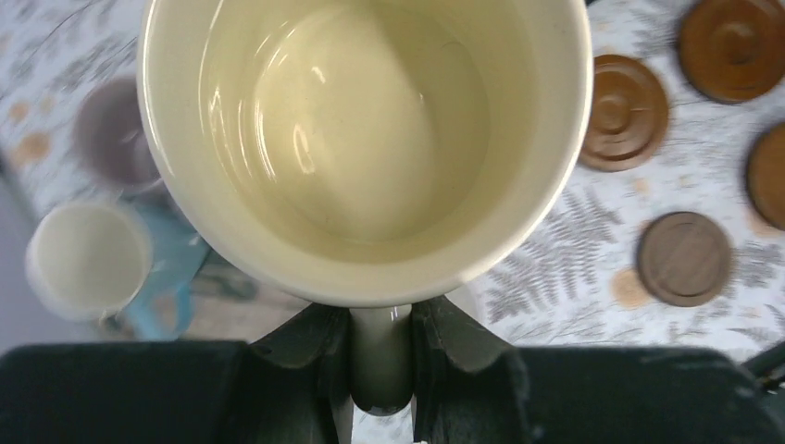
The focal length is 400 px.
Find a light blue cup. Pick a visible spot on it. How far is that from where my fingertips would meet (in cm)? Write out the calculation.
Where the fingertips would meet: pixel (388, 276), depth ≈ 14.9 cm
Light blue cup: pixel (116, 254), depth ≈ 28.3 cm
Forward = object depth - fingertip depth = 28.3 - 14.9 = 13.4 cm
Right of the fingertips ≈ -19.8 cm
Down from the fingertips ≈ 0.2 cm
Total distance = √(forward² + right² + down²) = √(13.4² + (-19.8)² + 0.2²) = 23.9 cm
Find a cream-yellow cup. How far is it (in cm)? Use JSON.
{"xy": [367, 124], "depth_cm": 11.1}
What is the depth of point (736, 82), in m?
0.37
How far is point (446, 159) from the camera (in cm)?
11.0
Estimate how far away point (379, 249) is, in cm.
10.2
